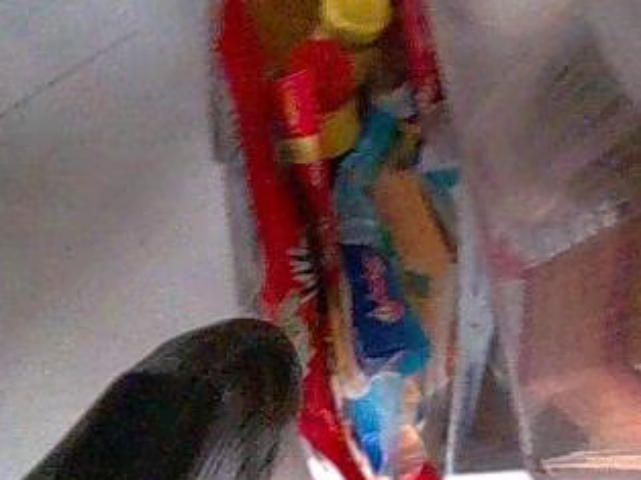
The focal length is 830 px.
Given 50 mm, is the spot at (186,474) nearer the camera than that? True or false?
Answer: False.
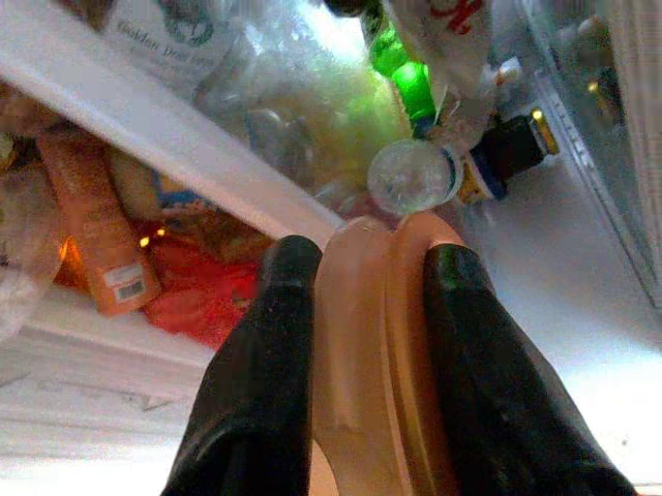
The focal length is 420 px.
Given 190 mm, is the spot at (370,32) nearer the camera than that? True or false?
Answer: False.
